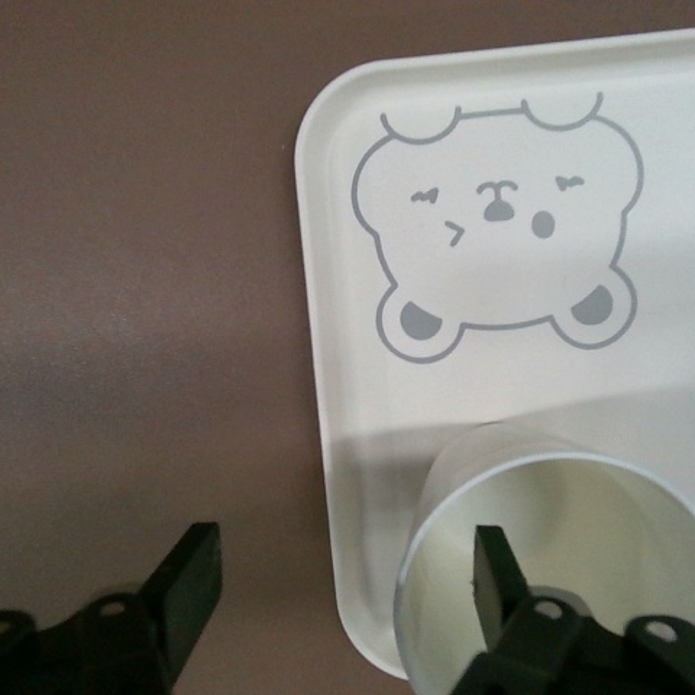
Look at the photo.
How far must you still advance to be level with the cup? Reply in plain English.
Roughly 0.027 m.
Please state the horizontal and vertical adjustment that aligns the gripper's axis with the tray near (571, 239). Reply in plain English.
Move 0.079 m to the right and 0.100 m up.
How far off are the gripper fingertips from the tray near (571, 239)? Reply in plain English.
Around 0.135 m, I'd say.
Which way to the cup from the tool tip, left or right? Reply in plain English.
Right for the cup.
